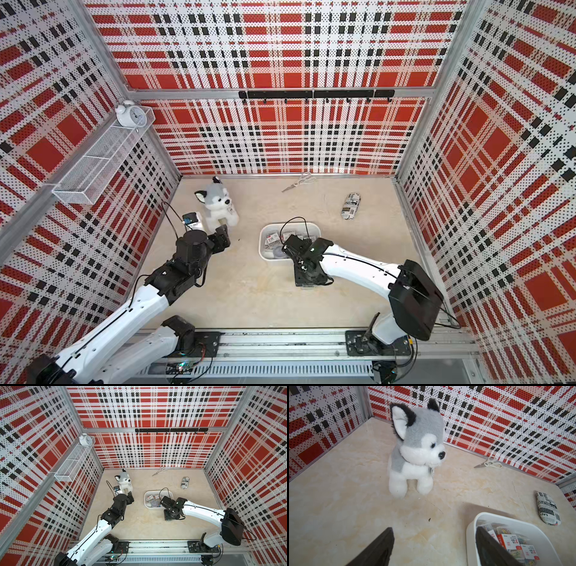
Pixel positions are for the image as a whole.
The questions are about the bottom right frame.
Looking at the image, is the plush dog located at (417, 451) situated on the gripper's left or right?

left

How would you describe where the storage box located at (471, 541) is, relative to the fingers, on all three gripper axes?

9.2 centimeters right, 15.8 centimeters down and 8.8 centimeters forward

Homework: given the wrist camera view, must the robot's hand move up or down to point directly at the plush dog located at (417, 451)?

up

